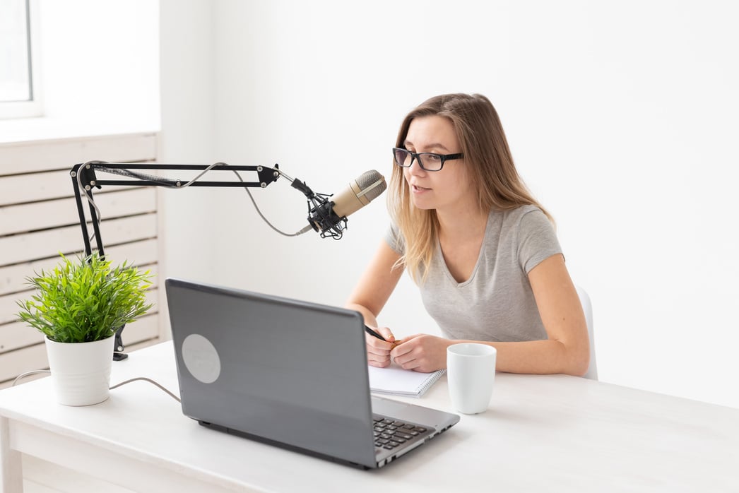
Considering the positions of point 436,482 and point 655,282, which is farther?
point 655,282

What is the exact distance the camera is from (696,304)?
287 cm

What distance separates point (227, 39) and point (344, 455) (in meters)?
2.77

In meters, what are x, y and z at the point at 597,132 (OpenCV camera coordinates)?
(0.77, -0.38, 2.98)

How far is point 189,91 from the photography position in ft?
12.1

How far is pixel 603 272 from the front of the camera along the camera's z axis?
120 inches

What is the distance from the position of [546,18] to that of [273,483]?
2.19 meters

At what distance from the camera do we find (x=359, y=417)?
1.30 meters

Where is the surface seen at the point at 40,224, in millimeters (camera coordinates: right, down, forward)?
(-1140, -75, 3074)

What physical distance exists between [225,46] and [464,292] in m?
2.09

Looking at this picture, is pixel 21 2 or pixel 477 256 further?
pixel 21 2

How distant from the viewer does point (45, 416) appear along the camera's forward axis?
5.00ft

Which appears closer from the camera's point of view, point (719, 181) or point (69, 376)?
point (69, 376)

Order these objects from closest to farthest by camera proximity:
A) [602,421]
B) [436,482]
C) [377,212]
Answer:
[436,482], [602,421], [377,212]

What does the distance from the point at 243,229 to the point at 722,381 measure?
6.67ft

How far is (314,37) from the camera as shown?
354 centimetres

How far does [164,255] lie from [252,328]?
231 cm

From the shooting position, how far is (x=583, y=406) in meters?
1.59

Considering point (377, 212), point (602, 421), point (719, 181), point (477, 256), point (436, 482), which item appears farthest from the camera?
point (377, 212)

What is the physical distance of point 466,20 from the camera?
3158 mm

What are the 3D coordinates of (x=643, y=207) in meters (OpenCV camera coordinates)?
(0.91, -0.13, 2.94)

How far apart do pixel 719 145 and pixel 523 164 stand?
663 millimetres

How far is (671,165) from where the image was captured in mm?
2865
